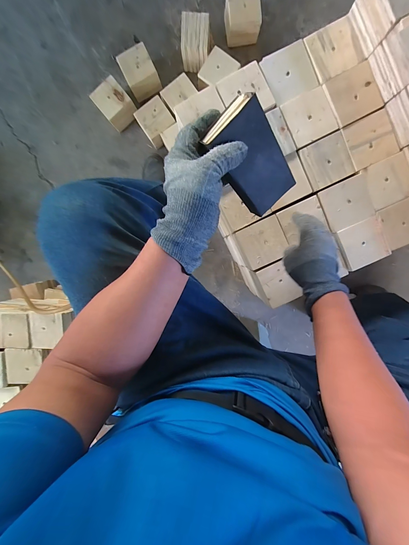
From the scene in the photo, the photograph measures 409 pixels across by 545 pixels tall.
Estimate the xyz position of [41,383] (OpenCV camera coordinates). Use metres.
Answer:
(-0.168, 0.114, 0.233)

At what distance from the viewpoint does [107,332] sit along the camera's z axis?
0.264 metres

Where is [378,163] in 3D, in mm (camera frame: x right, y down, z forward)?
(355, -224, 464)

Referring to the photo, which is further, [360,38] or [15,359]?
[15,359]

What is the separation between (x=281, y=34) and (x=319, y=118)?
1.713 feet

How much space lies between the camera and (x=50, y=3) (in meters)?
0.770

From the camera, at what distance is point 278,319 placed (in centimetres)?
83.0

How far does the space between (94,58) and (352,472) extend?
1230 mm

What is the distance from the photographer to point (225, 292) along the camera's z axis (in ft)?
2.655

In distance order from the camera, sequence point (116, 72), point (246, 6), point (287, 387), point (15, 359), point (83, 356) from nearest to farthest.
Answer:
point (83, 356) → point (287, 387) → point (15, 359) → point (246, 6) → point (116, 72)

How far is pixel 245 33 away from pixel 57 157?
741 millimetres

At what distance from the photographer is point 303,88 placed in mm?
456

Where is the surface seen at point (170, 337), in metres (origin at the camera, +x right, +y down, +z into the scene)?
(-0.050, 0.098, 0.338)

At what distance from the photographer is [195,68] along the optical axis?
72.1 centimetres

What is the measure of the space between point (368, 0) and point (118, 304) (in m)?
0.646

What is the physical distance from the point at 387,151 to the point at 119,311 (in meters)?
0.586

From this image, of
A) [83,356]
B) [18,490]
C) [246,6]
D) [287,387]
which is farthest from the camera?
[246,6]

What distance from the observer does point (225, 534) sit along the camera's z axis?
0.156 meters

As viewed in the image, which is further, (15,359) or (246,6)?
(246,6)

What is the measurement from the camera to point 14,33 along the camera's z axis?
2.619ft

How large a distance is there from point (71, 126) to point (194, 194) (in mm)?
839

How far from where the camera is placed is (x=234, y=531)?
0.527 ft

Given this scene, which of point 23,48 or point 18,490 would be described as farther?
point 23,48
